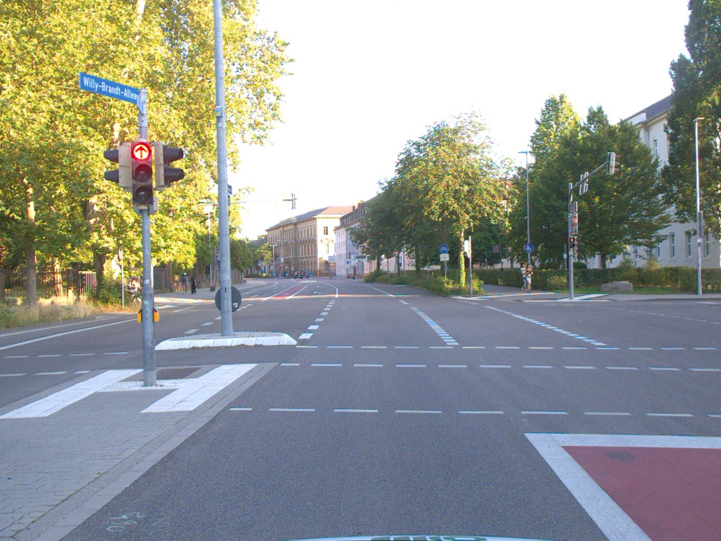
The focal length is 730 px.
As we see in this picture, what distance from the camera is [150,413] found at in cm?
804

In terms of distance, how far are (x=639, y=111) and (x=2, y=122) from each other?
54.7m

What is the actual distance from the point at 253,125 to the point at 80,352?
93.0ft

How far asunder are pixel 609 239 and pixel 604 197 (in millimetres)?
2577

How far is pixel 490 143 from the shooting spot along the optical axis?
147ft

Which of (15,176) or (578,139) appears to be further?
(578,139)

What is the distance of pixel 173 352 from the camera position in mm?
15130

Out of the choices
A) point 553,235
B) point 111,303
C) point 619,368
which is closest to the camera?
point 619,368

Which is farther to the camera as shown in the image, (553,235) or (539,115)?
(539,115)

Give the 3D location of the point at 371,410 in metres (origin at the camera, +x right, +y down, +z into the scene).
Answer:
(0.12, 1.49, 8.12)

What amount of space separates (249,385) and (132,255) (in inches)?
1179

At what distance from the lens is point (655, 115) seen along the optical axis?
60761 millimetres

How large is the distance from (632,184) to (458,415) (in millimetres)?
39903

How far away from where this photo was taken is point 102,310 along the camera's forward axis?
3186 centimetres

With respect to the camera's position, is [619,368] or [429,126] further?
[429,126]

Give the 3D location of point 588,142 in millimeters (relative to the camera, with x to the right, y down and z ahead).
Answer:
(14509, -7794, 45792)

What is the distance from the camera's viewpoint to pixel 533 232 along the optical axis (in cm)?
4709

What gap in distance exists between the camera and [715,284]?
123 feet

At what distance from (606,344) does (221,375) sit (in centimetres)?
871

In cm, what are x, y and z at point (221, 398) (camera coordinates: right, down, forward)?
(-167, 147, 883)

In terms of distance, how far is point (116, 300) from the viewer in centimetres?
3697

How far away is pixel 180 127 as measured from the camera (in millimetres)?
38639

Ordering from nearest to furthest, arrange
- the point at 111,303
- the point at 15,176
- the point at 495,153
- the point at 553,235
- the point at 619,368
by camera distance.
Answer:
the point at 619,368, the point at 15,176, the point at 111,303, the point at 495,153, the point at 553,235
